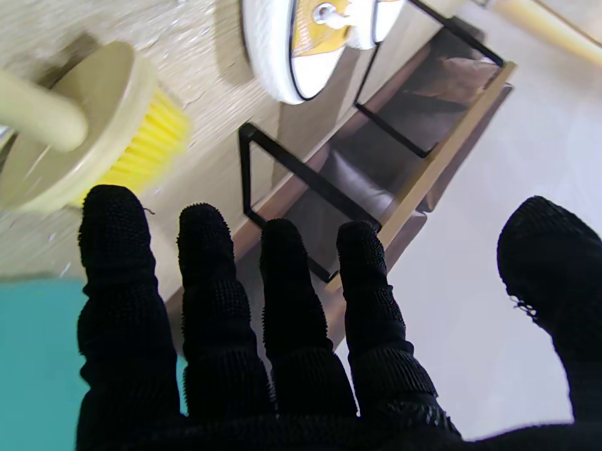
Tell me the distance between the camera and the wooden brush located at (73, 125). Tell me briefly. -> 12.9 cm, roughly.
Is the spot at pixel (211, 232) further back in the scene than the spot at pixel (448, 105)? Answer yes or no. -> no
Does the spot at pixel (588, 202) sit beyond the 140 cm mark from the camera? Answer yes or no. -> no
